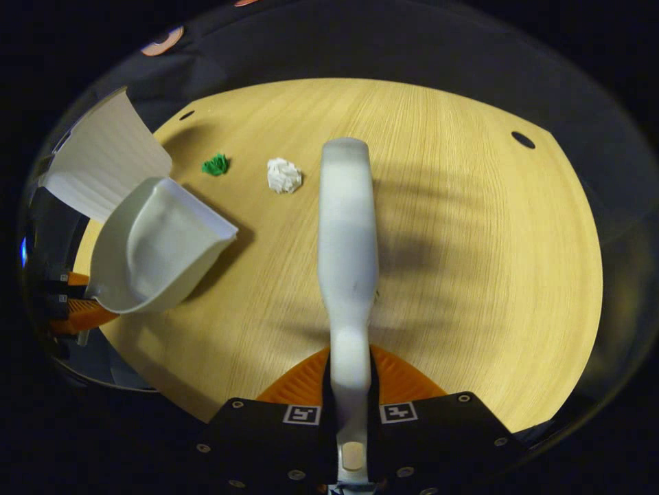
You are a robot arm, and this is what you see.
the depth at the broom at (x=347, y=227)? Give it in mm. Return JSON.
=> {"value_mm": 119}
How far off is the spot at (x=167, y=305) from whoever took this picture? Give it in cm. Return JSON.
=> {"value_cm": 17.6}
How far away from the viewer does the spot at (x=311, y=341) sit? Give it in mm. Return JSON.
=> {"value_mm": 175}
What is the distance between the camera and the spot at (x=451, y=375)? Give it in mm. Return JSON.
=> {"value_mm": 143}
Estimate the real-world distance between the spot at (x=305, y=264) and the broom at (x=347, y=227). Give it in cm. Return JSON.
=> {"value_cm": 9.4}
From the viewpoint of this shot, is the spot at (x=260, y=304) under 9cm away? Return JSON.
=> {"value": false}
